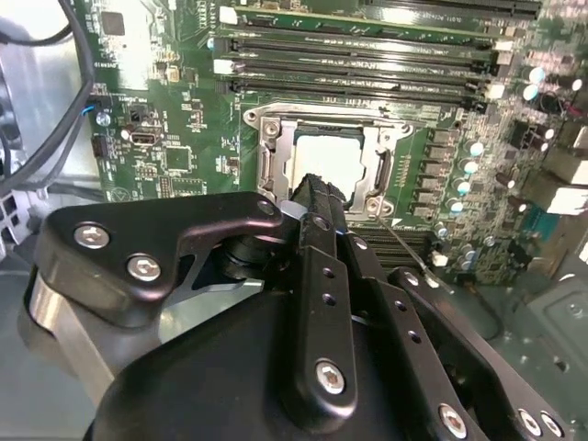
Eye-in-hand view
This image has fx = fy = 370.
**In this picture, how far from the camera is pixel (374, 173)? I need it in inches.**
9.0

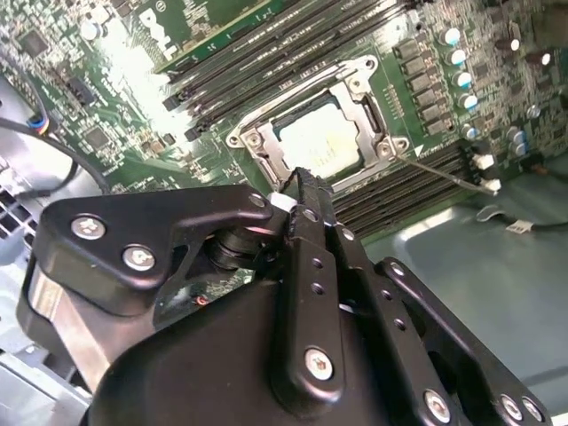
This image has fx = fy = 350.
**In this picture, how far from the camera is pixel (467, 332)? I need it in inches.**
3.9

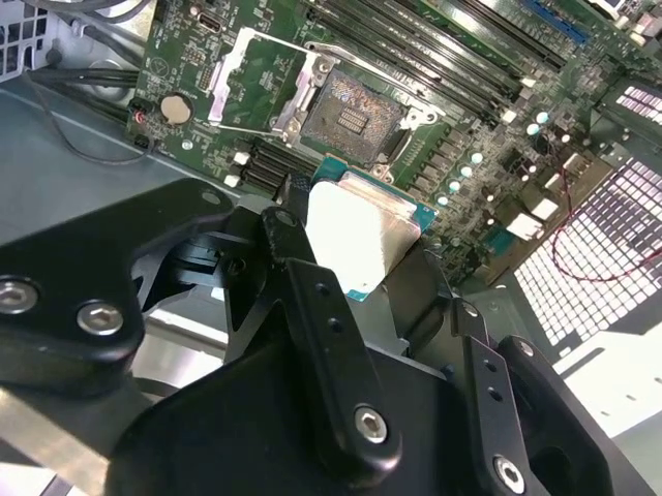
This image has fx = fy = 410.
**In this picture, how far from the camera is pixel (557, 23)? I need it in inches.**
9.6

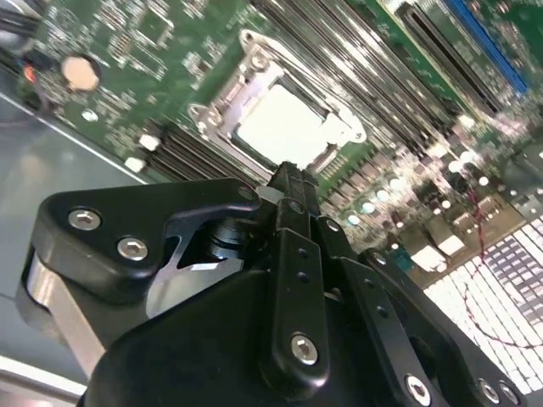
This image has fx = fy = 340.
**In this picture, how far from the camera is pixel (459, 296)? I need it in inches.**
9.1

